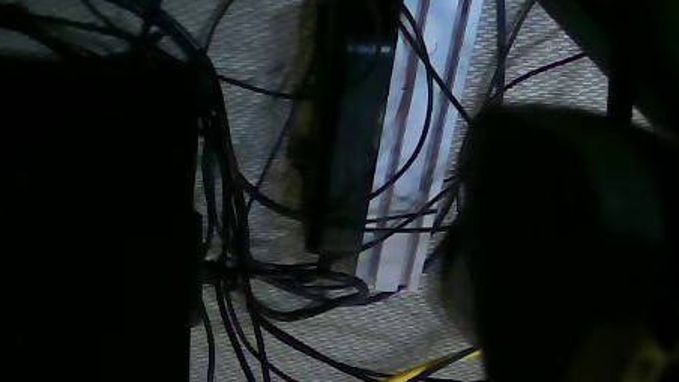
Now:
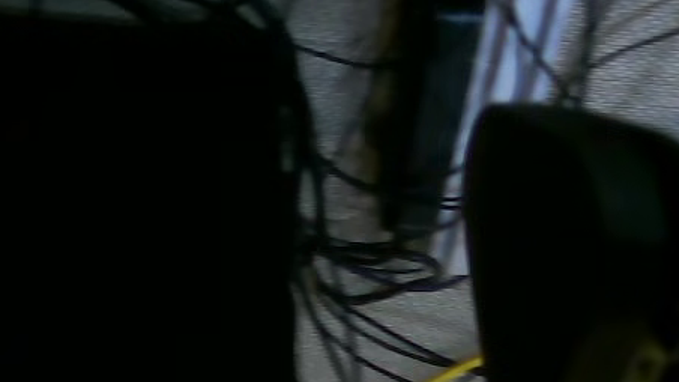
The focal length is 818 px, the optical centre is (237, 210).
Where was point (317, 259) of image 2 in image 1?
[251, 278]
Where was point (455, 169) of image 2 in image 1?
[376, 192]
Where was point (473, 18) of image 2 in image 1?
[383, 49]
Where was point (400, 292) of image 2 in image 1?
[331, 307]
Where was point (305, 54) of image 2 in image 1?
[226, 83]
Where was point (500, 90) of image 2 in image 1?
[413, 116]
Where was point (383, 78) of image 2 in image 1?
[303, 106]
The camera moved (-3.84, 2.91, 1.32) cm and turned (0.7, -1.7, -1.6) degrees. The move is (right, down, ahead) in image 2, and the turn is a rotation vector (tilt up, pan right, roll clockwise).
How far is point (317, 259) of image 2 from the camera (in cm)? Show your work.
In image 1: (251, 278)
Lens distortion: small
Corrected for the turn = (251, 278) rotated by (-0.7, 1.7, 1.6) degrees = (273, 289)
Shift in x = 273 − 317 = -44 px
Pixels from centre = 273 − 237 = 36 px
Depth = (focal length × move right − pixels from centre × move ahead) / shift = (818 × (-3.84) − 36 × 1.32) / (-44) = (-3141.12 − 47.52) / (-44) = -3188.64 / (-44) = 72.5 cm
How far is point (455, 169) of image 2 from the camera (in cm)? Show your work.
In image 1: (376, 192)
Lens distortion: small
Corrected for the turn = (376, 192) rotated by (-0.7, 1.7, 1.6) degrees = (401, 206)
Shift in x = 401 − 455 = -54 px
Pixels from centre = 401 − 237 = 164 px
Depth = (focal length × move right − pixels from centre × move ahead) / shift = (818 × (-3.84) − 164 × 1.32) / (-54) = (-3141.12 − 216.48) / (-54) = -3357.6 / (-54) = 62.2 cm
